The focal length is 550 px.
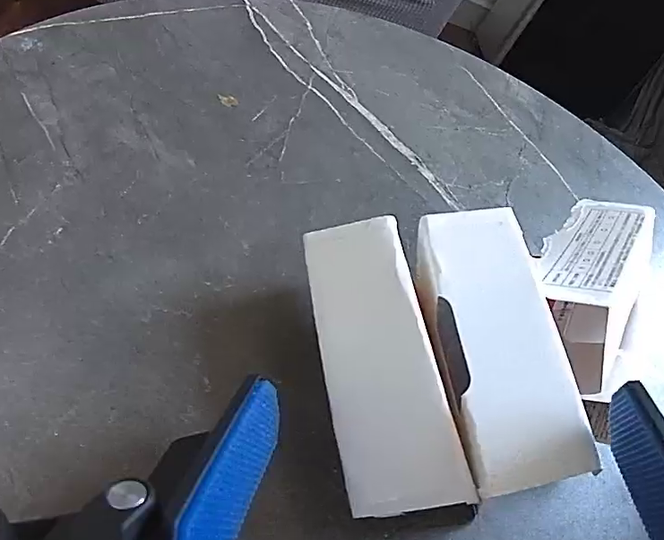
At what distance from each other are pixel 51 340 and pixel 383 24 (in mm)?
249

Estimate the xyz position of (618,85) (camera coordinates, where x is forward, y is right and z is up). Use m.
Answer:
(1.433, 0.851, 0.561)

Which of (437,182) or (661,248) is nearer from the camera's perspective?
(437,182)

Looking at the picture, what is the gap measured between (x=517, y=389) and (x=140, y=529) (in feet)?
0.278

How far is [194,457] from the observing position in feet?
0.309

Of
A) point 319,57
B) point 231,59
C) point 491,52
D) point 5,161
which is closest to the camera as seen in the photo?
point 5,161

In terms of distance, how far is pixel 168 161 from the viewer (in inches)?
7.12

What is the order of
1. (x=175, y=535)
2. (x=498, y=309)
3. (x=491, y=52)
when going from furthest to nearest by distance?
1. (x=491, y=52)
2. (x=498, y=309)
3. (x=175, y=535)

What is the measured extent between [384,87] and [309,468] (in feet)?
0.603

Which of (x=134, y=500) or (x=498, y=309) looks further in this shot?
(x=498, y=309)

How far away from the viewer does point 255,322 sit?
159 millimetres

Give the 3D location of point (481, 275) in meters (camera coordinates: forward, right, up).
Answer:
(0.134, 0.037, -0.002)

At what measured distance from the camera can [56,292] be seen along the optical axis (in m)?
0.141

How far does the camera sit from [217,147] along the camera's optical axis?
19.3cm

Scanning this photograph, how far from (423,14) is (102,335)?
3.173 feet

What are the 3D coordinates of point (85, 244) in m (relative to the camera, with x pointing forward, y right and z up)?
(0.152, -0.074, 0.007)

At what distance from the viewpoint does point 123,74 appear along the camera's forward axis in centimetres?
19.6

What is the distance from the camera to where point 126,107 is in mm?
188

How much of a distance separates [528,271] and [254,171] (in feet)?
0.339

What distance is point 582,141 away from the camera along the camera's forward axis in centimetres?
30.4

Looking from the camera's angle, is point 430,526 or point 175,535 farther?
point 430,526

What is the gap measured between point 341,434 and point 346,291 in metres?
0.035

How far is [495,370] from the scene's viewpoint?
0.395 ft
